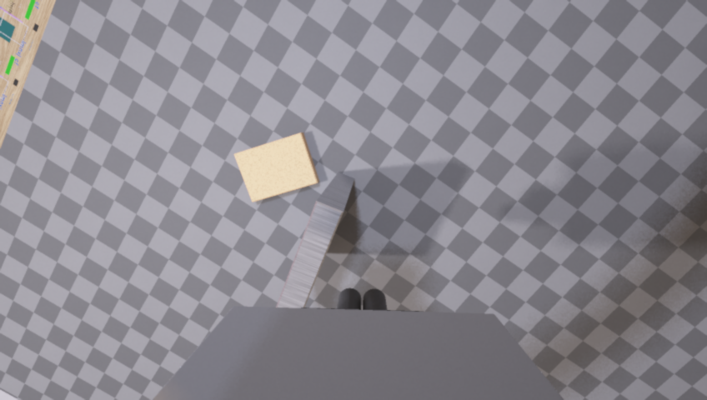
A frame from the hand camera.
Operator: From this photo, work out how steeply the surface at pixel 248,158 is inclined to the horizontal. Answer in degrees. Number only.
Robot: 0
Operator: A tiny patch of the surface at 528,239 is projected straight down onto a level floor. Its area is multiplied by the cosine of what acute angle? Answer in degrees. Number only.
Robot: 0
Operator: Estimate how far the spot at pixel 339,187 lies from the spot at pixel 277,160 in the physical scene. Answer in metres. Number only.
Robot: 0.073
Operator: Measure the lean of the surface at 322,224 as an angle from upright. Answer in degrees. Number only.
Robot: 90
